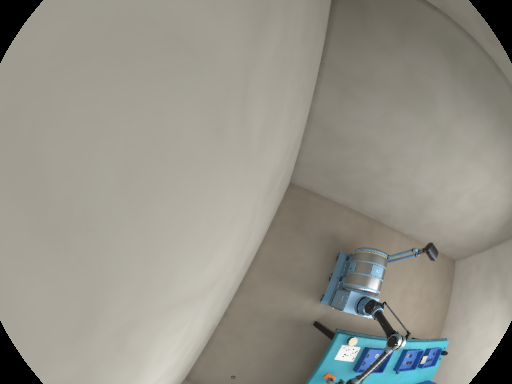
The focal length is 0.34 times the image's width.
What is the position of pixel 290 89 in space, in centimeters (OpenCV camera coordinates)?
(12.6, -37.3, 54.5)

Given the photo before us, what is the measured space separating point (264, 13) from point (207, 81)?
7.49 inches

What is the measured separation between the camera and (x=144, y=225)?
0.181m

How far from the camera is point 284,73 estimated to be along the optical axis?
416 millimetres

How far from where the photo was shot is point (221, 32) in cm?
14.7

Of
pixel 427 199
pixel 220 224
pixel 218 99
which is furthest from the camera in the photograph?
pixel 427 199

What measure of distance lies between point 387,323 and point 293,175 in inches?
81.53

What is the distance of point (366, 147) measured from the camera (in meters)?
1.395

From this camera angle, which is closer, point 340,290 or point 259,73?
point 259,73

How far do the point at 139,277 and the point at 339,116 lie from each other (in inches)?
64.27

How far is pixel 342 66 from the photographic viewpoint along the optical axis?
915mm

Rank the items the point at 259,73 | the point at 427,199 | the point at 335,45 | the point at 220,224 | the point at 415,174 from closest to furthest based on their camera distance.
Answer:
1. the point at 259,73
2. the point at 220,224
3. the point at 335,45
4. the point at 415,174
5. the point at 427,199

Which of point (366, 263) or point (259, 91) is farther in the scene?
point (366, 263)

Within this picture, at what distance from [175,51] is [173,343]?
793mm

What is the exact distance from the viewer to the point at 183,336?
50.0 centimetres

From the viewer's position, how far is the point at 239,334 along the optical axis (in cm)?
158.5

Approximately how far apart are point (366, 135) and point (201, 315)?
180.4cm

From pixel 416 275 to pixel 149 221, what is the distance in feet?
11.316

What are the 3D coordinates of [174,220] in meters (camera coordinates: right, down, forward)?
(-0.125, 0.044, 0.242)

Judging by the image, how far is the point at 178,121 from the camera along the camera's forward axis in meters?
0.172

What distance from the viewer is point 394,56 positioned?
0.623 meters

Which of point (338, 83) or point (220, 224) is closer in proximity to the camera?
point (220, 224)

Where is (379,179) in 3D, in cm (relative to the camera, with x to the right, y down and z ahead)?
(139.7, -14.1, 160.5)
